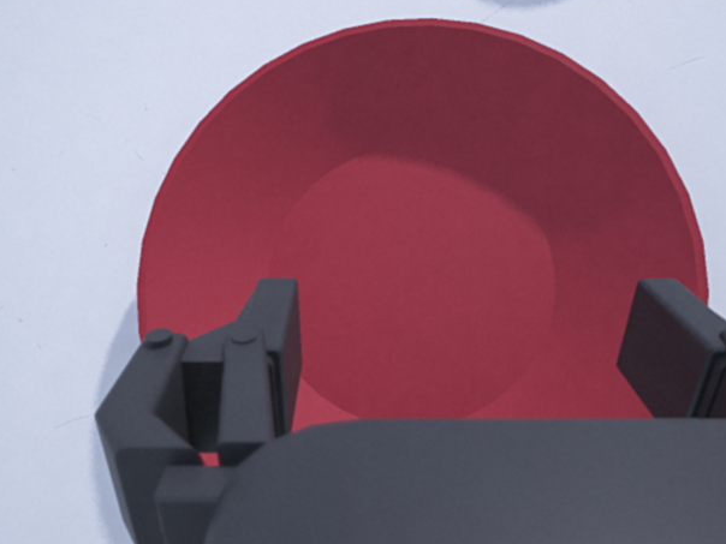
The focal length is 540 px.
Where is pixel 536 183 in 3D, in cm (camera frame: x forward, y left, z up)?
(19.0, -6.1, 3.1)

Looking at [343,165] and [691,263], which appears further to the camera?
[343,165]

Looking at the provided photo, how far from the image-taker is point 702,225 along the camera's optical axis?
0.617 feet

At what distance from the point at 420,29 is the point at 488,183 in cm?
5.9

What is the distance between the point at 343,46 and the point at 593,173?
0.097 metres

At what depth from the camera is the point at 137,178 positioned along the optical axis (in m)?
0.215

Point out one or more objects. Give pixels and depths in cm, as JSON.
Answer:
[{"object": "plate", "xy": [427, 223], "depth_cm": 19.4}]

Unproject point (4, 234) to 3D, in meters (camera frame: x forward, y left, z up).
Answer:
(0.215, 0.144, 0.015)

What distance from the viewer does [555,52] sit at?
181 mm

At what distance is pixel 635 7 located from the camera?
20.9 cm

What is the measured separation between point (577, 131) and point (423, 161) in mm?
53

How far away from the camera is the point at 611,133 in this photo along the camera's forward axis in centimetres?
17.7

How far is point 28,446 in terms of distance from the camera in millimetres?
195

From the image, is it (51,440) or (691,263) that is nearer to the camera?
(691,263)

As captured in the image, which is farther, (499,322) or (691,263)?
(499,322)

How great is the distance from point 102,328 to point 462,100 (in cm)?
15.8

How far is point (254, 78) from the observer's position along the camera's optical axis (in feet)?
0.625

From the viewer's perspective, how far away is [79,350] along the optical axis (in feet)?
0.659
